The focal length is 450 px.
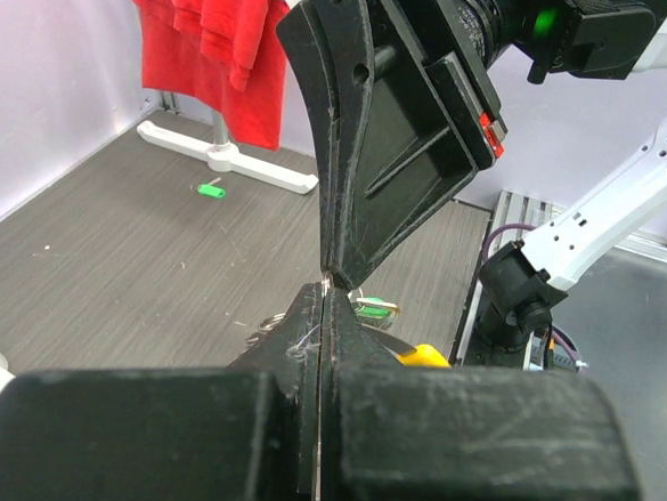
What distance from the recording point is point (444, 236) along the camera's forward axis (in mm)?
725

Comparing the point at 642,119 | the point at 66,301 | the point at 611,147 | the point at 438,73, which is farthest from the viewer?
the point at 611,147

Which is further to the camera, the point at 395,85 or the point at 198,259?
the point at 198,259

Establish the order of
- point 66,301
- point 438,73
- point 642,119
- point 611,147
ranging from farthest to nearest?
1. point 611,147
2. point 642,119
3. point 66,301
4. point 438,73

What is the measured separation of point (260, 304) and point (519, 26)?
0.47m

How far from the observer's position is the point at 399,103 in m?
0.18

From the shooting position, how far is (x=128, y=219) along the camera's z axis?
704mm

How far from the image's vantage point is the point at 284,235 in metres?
0.70

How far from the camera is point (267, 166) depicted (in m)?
0.79

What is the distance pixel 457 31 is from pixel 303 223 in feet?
1.83

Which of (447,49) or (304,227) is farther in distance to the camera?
(304,227)

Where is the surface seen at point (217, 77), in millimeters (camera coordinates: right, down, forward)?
(-165, -246, 626)

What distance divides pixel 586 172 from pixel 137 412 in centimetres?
82.9

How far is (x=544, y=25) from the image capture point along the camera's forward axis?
23.8 centimetres

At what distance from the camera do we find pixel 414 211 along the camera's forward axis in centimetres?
18.7

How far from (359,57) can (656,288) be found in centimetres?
71.2

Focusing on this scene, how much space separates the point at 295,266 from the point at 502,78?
1.367 ft

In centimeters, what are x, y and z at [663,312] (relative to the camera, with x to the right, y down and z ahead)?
(47.7, 8.9, 64.8)

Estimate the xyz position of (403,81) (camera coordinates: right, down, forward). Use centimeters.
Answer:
(2.8, -6.8, 18.0)

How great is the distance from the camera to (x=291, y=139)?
86.4 cm

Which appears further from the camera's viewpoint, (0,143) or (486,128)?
(0,143)

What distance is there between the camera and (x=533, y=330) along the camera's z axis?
0.51 m

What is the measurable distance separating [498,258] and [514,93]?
12.06 inches
